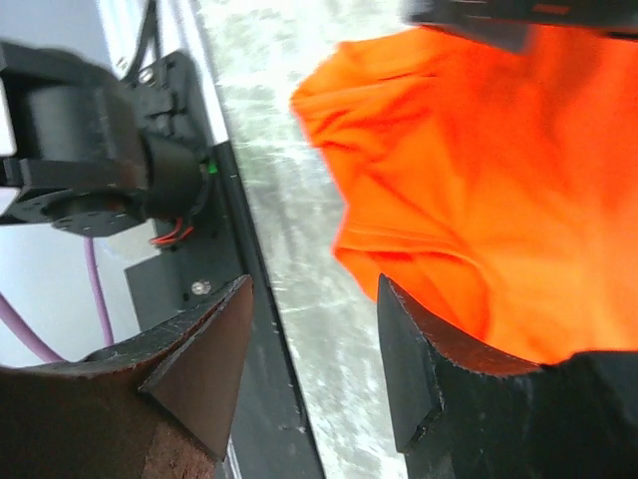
If the jaws kept going straight ahead, would they pass within 4.7 cm of the orange cloth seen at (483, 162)?
No.
